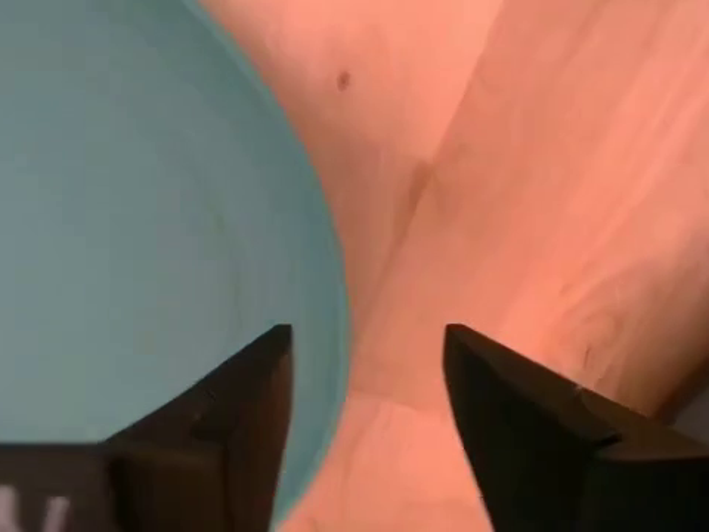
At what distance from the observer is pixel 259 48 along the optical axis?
0.148 meters

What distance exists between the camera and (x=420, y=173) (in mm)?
161

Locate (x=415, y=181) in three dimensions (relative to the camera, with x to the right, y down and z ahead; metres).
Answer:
(0.020, -0.028, 0.161)

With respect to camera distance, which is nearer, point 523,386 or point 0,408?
point 523,386

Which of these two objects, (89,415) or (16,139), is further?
(89,415)

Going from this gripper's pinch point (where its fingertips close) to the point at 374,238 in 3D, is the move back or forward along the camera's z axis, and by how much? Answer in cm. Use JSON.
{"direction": "forward", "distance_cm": 5.8}

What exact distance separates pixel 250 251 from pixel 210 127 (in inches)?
1.74

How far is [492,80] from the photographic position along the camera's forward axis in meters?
0.151

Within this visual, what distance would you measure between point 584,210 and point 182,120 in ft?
0.450

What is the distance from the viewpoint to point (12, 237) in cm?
16.8

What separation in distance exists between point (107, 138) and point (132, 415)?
11.2 centimetres

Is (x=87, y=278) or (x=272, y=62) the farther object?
(x=87, y=278)

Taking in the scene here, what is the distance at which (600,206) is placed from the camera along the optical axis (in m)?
0.164

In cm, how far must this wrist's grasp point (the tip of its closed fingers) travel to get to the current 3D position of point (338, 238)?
6.6

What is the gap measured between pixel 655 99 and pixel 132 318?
0.194 meters

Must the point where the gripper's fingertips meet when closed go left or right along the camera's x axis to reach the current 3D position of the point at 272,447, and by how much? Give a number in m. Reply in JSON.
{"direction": "left", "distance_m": 0.018}

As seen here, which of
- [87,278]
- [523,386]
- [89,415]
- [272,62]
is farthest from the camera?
[89,415]

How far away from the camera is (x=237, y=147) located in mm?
158

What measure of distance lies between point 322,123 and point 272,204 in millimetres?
32

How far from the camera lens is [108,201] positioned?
16.4 centimetres

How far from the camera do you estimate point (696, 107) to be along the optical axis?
154 mm

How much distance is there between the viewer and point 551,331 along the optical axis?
0.180 metres

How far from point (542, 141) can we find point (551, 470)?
0.118 m

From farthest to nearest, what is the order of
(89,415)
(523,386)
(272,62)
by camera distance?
(89,415)
(272,62)
(523,386)

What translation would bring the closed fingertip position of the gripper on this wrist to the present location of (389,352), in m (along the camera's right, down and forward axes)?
(0.009, 0.013, 0.073)

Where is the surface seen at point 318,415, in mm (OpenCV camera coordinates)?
(-15, 61, 193)

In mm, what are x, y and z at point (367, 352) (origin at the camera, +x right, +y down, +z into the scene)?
(4, 33, 183)
